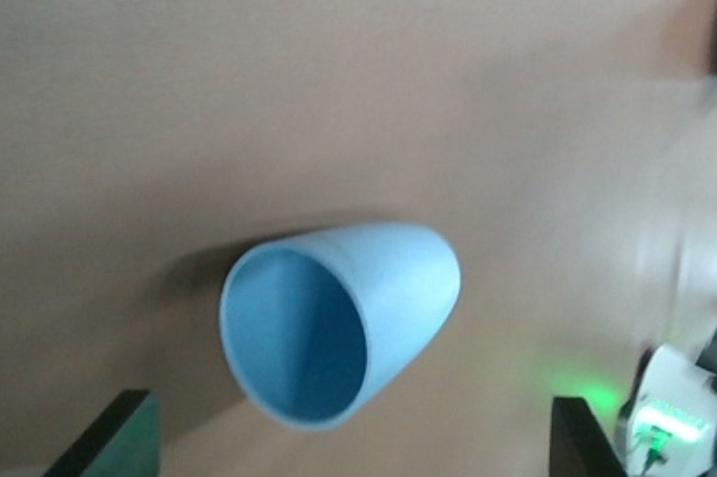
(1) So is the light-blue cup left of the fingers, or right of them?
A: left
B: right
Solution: A
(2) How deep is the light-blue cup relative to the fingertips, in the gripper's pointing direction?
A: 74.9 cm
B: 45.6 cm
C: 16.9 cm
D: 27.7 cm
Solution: C
